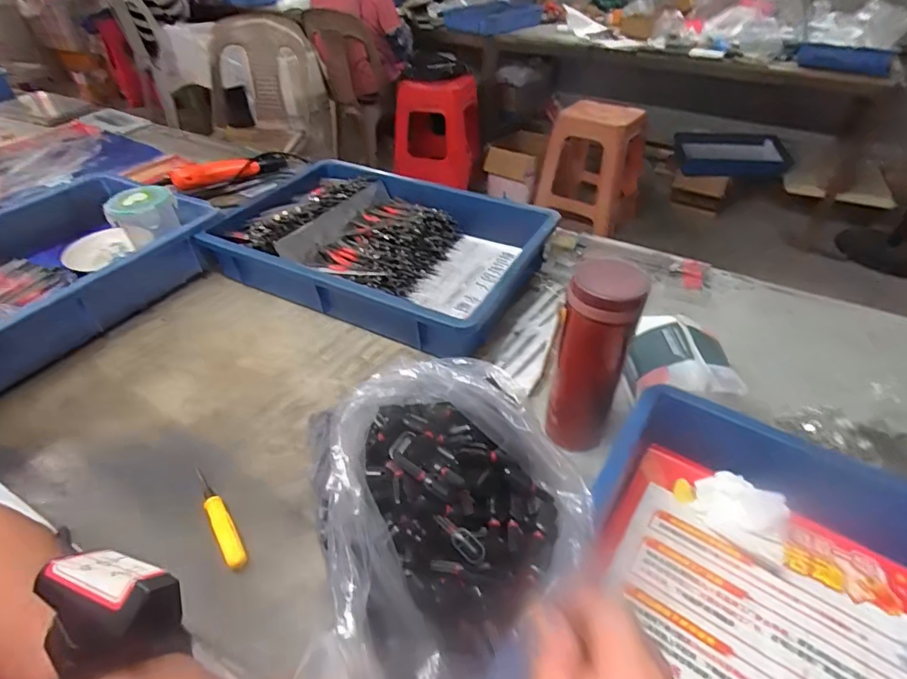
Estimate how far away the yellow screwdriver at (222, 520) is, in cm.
41.6
